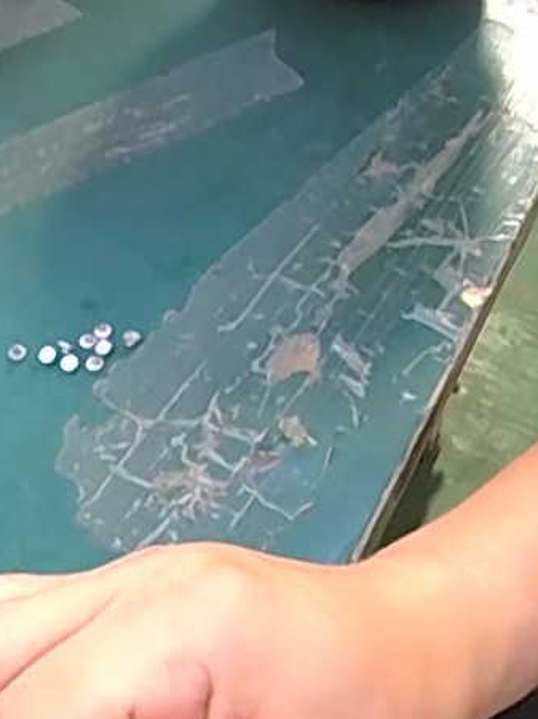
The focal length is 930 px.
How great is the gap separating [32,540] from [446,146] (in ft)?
0.71

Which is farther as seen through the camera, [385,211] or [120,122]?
[120,122]

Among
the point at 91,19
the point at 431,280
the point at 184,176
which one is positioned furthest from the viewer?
the point at 91,19

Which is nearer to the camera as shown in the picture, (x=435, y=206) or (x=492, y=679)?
(x=492, y=679)

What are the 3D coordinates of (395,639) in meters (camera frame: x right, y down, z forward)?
(0.025, 0.055, 0.181)

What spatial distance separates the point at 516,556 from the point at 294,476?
0.08 metres

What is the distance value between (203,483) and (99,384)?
0.177 feet

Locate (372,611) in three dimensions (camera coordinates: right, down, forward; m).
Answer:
(0.021, 0.050, 0.182)

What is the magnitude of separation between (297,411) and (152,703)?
0.488 feet

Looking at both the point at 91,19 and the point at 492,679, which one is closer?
the point at 492,679

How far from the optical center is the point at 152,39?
0.43 meters

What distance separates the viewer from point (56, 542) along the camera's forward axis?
0.914 ft

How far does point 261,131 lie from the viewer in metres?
0.38

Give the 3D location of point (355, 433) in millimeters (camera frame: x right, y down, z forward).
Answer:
(27, 24, 291)

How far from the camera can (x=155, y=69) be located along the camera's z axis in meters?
0.41

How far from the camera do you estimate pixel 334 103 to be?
38.7cm

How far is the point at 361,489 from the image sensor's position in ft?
0.92

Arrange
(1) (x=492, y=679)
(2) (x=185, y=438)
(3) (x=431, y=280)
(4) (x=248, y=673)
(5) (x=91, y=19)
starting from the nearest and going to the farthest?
(4) (x=248, y=673) < (1) (x=492, y=679) < (2) (x=185, y=438) < (3) (x=431, y=280) < (5) (x=91, y=19)

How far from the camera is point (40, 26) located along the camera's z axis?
0.44 m

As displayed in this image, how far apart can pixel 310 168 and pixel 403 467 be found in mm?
139

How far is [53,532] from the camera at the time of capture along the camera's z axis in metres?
0.28

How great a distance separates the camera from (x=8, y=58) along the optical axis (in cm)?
42.8

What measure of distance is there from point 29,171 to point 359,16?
6.46 inches
